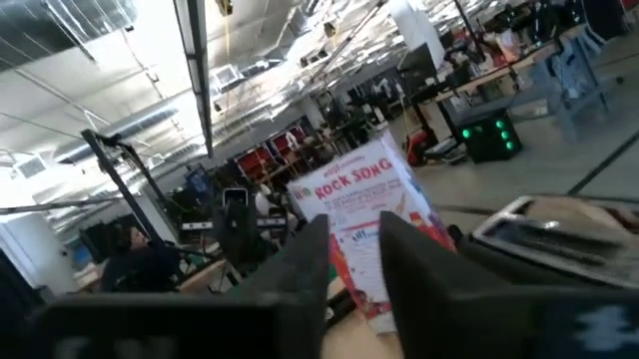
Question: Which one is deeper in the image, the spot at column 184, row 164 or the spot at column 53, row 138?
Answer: spot at column 184, row 164

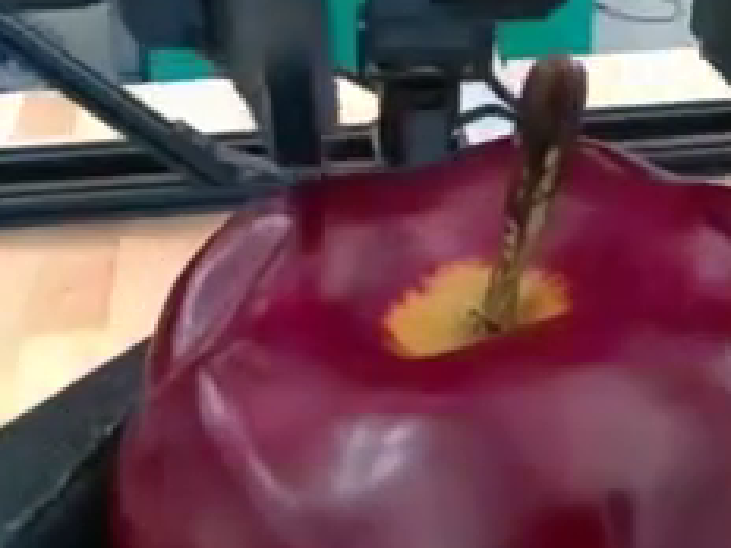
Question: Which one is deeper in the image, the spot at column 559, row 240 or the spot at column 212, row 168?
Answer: spot at column 212, row 168

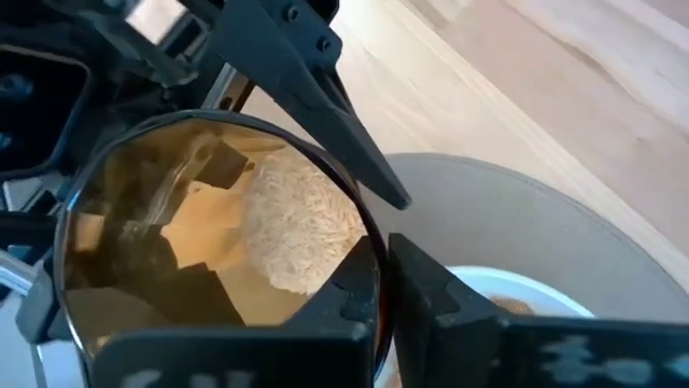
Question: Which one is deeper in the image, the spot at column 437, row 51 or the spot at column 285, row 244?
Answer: spot at column 437, row 51

